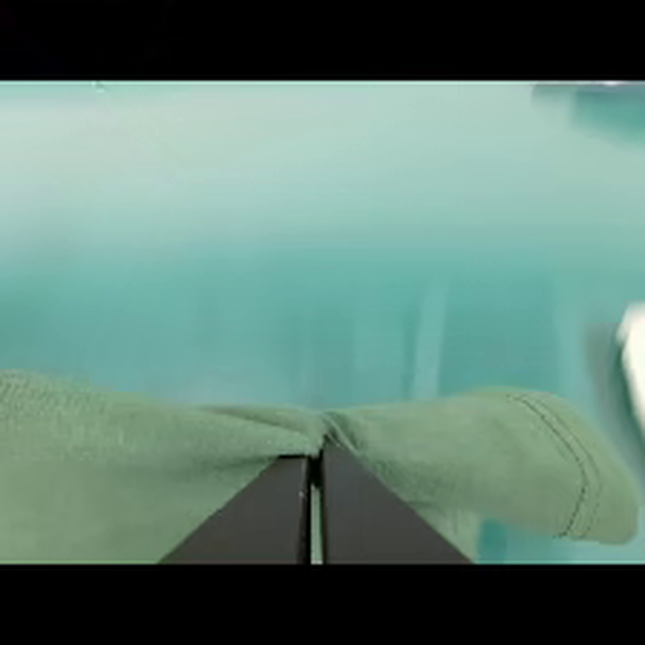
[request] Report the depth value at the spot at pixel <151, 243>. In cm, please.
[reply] About 51.0 centimeters from the camera.
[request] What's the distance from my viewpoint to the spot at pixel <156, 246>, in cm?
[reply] It's about 50.9 centimeters away.
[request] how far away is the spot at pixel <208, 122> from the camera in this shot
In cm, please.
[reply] Roughly 57.4 centimeters from the viewpoint.
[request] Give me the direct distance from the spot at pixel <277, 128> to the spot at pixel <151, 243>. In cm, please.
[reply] It's about 16.0 centimeters.
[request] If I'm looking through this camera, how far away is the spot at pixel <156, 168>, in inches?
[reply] It's roughly 21.6 inches from the lens.
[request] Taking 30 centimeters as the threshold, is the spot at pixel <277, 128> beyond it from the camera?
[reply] Yes.
